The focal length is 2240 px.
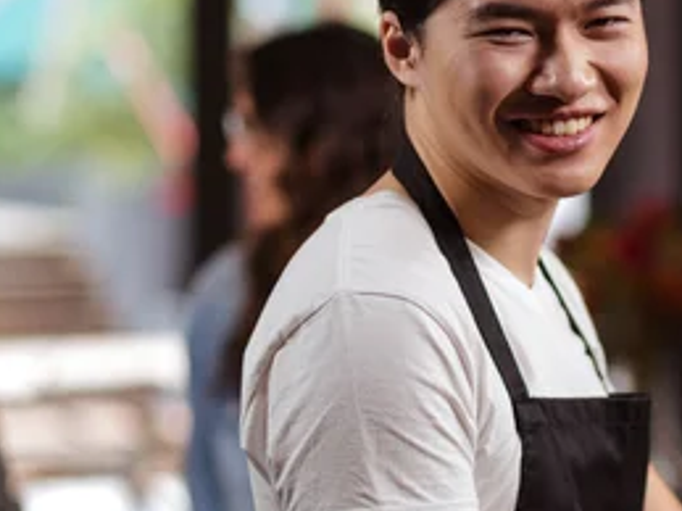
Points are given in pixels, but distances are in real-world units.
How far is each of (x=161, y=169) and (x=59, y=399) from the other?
737mm

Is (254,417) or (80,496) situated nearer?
(254,417)

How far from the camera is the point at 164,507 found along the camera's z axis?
412 centimetres

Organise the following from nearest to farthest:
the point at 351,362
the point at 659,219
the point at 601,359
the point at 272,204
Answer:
the point at 351,362, the point at 601,359, the point at 272,204, the point at 659,219

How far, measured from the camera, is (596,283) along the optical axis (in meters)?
4.96

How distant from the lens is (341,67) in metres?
2.97

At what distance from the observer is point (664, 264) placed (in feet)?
16.7

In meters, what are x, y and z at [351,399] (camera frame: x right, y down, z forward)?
(0.01, 0.09, 1.43)

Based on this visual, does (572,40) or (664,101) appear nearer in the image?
(572,40)

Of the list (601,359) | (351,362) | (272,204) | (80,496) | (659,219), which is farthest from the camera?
(80,496)

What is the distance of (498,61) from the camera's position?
1494 millimetres

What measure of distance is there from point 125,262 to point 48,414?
0.53 meters

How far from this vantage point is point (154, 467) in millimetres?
6073

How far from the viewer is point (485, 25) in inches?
58.9

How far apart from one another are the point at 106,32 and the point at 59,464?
127 cm

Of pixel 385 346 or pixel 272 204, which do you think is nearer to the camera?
pixel 385 346

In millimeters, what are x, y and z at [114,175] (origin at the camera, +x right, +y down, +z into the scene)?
(-664, -236, 6649)

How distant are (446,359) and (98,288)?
5.30 meters

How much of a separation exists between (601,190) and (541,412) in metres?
5.39

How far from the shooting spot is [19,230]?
6604 millimetres

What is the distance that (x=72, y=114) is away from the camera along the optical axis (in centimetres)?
661

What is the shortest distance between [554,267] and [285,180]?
1222mm

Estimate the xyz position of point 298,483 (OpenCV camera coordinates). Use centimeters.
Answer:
(-3, 15, 146)
